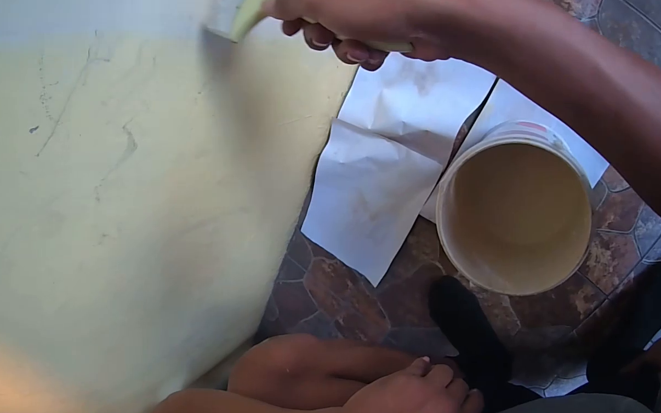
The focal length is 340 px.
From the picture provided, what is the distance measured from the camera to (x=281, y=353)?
0.34 m

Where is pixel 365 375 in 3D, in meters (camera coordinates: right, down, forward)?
(0.039, 0.181, 0.327)

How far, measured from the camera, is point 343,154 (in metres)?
0.60

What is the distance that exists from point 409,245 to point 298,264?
30.2cm

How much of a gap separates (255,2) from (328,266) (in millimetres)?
612

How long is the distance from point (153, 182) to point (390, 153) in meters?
0.37

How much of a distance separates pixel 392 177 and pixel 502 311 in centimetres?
32.2

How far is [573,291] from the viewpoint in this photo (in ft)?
1.48

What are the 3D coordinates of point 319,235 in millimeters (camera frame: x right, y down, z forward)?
(-25, 63, 728)

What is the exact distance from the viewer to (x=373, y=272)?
2.215 feet

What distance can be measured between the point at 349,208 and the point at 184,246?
1.058 feet

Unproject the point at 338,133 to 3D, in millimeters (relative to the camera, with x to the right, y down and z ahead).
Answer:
(15, -132, 602)

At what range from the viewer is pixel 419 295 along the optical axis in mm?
635

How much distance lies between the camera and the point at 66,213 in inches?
10.44

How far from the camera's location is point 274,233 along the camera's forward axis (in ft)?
2.32

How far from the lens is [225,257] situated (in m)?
0.59

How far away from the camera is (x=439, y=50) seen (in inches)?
6.44
